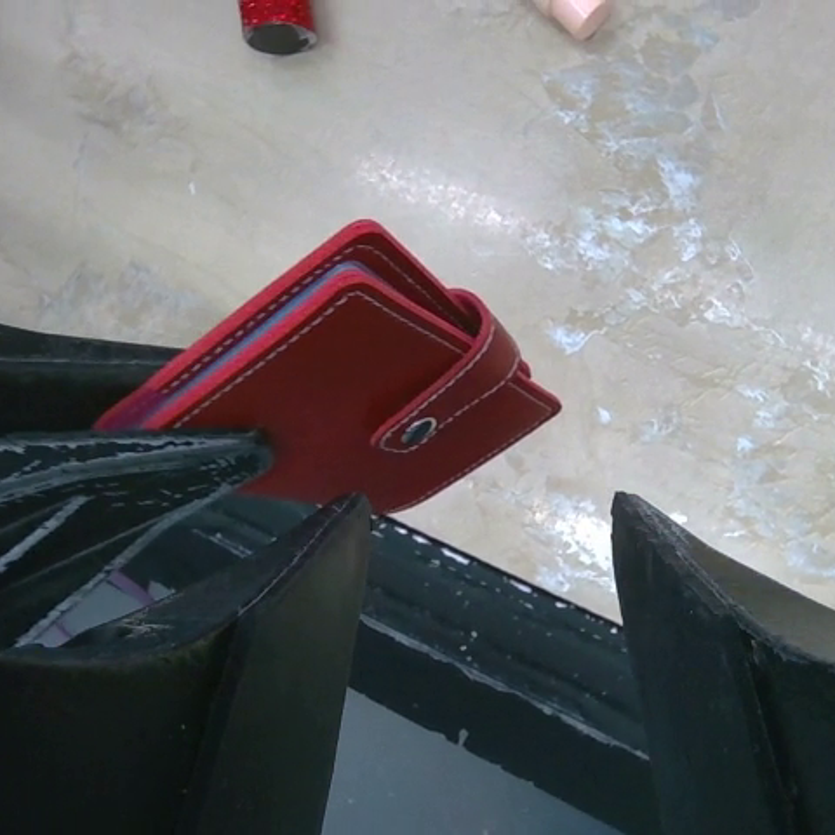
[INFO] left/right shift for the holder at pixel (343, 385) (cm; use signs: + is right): -3.1
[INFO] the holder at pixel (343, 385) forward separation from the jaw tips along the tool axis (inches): 0.8
